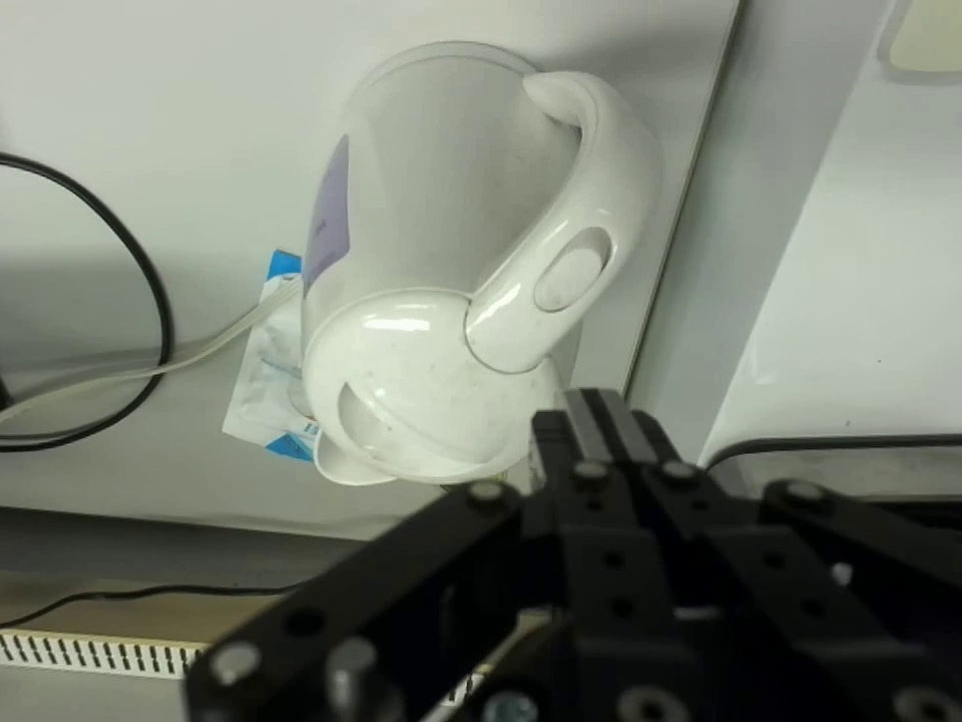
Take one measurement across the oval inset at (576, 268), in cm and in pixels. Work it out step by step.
True size ≈ 3.3 cm
Endpoints: (538, 307), (606, 239)
Size in the image = √((606 - 538)² + (307 - 239)²) = 96 px
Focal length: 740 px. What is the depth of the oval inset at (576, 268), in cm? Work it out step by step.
Depth = focal length · true size / size in the image = 740 · 3.3 / 96 = 25.4 cm
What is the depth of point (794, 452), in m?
0.411
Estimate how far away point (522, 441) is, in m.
0.312
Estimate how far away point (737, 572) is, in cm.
9.7
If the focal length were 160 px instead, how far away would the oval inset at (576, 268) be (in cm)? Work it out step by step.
Depth = focal length · true size / size in the image = 160 · 3.3 / 96 = 5.5 cm
